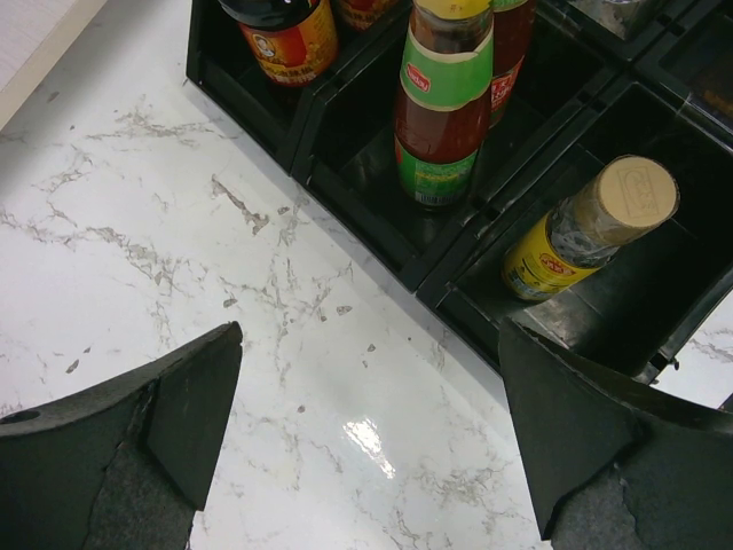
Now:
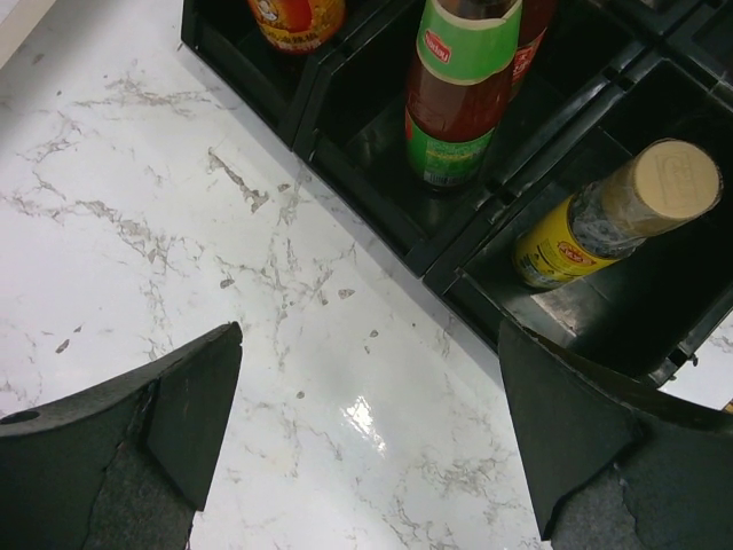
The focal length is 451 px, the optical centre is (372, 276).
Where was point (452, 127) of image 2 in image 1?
[438, 150]
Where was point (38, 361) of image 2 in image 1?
[49, 381]
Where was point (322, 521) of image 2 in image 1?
[324, 534]
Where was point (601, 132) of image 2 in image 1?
[584, 151]
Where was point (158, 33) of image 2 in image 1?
[165, 70]
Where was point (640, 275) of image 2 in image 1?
[626, 286]
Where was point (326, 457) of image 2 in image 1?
[327, 470]
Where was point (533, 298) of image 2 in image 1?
[525, 311]
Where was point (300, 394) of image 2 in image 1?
[301, 409]
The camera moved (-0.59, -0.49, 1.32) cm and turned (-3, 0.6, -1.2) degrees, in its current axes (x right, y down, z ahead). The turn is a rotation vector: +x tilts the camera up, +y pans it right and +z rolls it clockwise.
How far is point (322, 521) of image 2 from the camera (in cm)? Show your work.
In image 1: (324, 534)
Lens distortion: small
With the camera's turn undone = (324, 534) rotated by (3, -0.6, 1.2) degrees = (316, 503)
Disparity in y = 503 - 521 = -18 px
Pixels from centre = 503 - 276 = 227 px
Depth = (focal length * move down - pixels from centre * move ahead) / disparity = (451 * (-0.49) - 227 * 1.32) / (-18) = (-220.99 - 299.64) / (-18) = -520.63 / (-18) = 28.9 cm
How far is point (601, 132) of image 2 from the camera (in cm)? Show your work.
In image 1: (584, 151)
Lens distortion: small
With the camera's turn undone = (584, 151) rotated by (3, -0.6, 1.2) degrees = (584, 130)
Disparity in x = 584 - 601 = -17 px
Pixels from centre = 584 - 372 = 212 px
Depth = (focal length * move right - pixels from centre * move ahead) / disparity = (451 * (-0.59) - 212 * 1.32) / (-17) = (-266.09 - 279.84) / (-17) = -545.93 / (-17) = 32.1 cm
